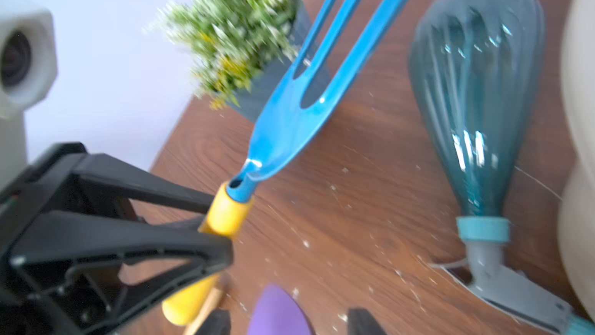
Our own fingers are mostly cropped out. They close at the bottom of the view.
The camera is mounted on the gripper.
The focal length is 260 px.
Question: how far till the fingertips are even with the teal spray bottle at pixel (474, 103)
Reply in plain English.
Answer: The teal spray bottle at pixel (474, 103): 0.129 m.

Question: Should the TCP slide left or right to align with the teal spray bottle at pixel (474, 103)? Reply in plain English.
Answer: The teal spray bottle at pixel (474, 103)? right.

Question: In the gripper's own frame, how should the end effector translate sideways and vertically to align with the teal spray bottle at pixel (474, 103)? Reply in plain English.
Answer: Move 0.139 m to the right and 0.048 m up.

